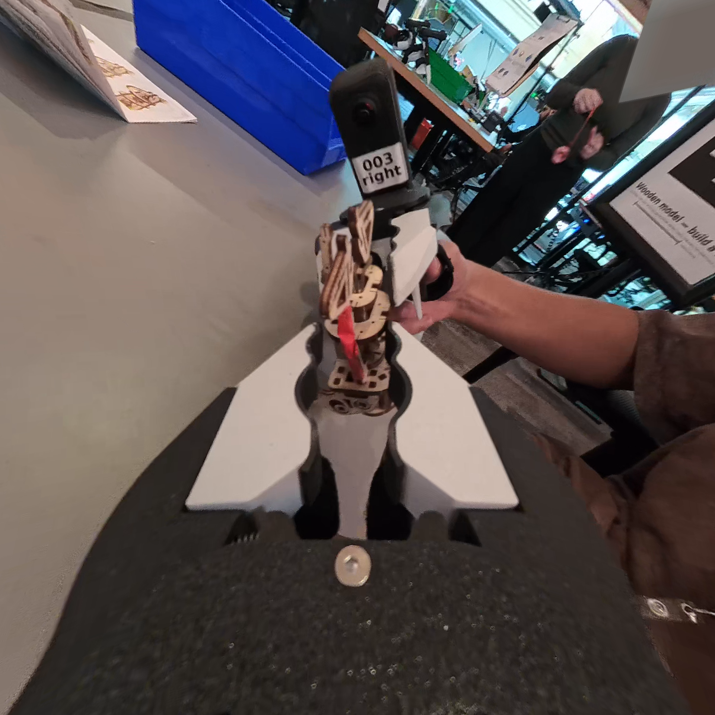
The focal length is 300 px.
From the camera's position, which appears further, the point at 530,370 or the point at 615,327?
the point at 530,370

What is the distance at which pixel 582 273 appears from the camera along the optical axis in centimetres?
296.3

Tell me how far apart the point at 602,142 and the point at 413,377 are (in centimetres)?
203.8

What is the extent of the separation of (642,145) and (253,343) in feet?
16.01

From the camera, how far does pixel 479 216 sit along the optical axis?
1.78 m

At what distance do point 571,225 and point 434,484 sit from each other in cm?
458.9

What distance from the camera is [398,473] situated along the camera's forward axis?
72 millimetres

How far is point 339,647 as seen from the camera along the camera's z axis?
0.135 feet

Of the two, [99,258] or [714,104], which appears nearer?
[99,258]

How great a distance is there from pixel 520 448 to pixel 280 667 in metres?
0.07

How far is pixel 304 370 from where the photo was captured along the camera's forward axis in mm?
101

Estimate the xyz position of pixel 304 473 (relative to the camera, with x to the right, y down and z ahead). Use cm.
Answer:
(-1.2, 2.7, 6.9)

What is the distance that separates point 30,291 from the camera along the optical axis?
16.9 cm

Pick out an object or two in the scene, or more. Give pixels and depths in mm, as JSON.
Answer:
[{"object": "grey desk", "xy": [135, 290], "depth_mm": 201}, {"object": "white label", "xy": [381, 169], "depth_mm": 238}, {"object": "blue bin", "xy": [240, 73], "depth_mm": 371}, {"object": "red strip", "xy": [350, 340], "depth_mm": 126}, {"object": "wooden model", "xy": [354, 309], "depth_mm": 131}, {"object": "open instruction booklet", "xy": [97, 66], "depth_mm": 247}]

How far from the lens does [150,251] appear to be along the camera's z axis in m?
0.22

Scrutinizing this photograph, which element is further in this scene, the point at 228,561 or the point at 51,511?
the point at 51,511

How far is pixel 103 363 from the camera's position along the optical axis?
0.17 m

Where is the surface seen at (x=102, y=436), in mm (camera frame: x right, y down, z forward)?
(-126, 39, 149)
